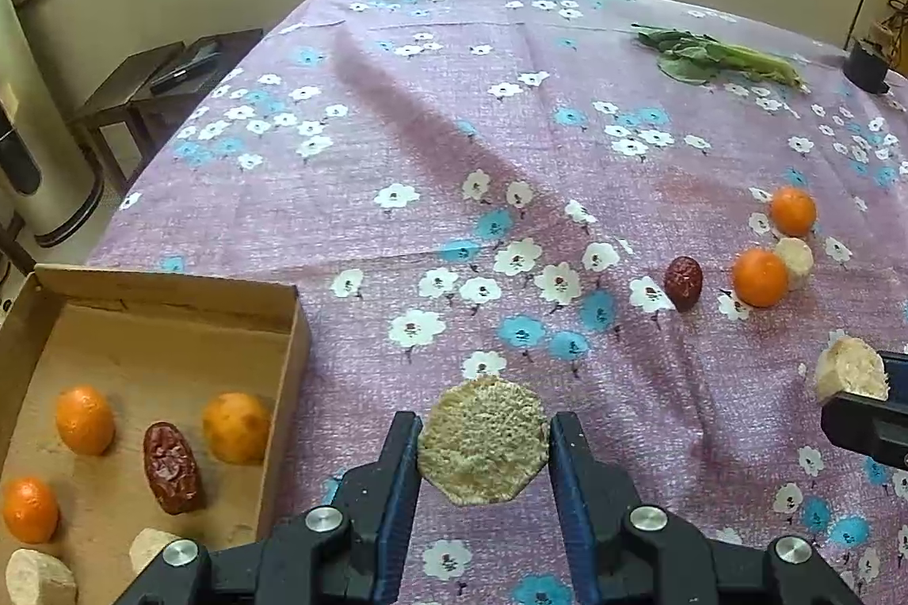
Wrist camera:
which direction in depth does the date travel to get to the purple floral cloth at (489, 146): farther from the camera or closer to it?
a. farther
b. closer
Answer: a
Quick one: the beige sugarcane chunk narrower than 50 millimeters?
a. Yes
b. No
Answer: a
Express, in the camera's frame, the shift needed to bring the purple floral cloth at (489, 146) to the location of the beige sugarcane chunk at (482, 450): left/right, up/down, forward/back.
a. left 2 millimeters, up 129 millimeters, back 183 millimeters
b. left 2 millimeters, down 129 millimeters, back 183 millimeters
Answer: b
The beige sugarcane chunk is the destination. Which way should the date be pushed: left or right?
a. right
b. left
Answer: a
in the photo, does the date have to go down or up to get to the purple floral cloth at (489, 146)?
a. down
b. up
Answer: b
